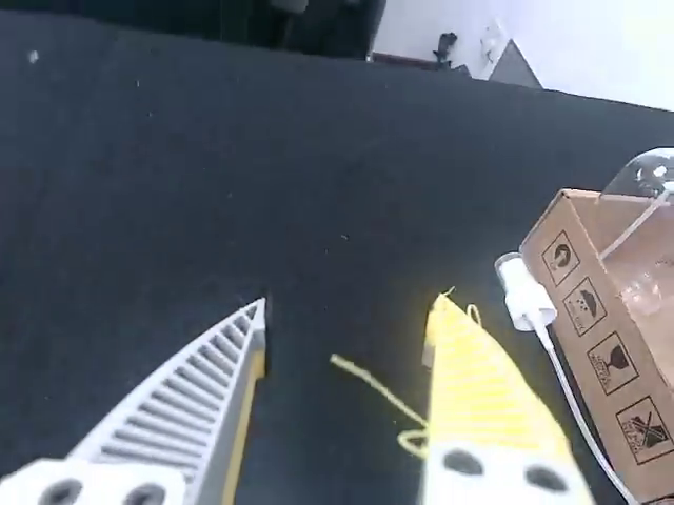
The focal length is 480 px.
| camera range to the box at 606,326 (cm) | 22.4 |
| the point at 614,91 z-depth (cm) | 99.0 |
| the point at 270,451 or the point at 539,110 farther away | point at 539,110 |
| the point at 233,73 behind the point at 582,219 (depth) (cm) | 11.4 |
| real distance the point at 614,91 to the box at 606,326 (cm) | 96.5 |
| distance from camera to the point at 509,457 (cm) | 7.7 |
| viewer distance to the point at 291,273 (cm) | 25.8 |
